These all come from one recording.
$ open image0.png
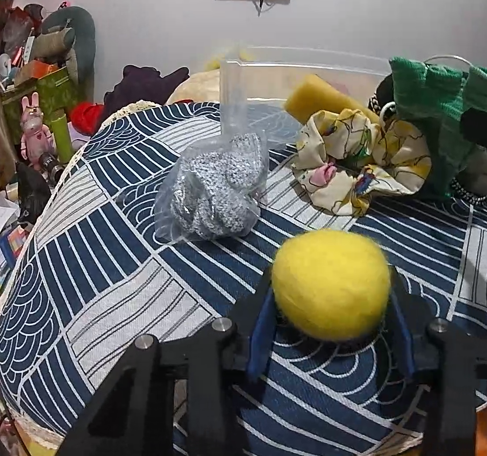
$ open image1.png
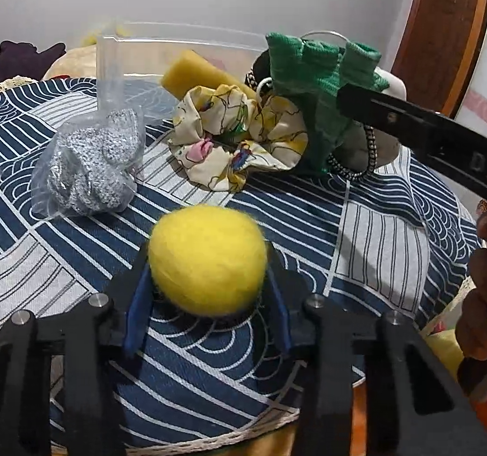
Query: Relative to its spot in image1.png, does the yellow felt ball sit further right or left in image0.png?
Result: Right
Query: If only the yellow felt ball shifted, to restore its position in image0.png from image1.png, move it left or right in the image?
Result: Right
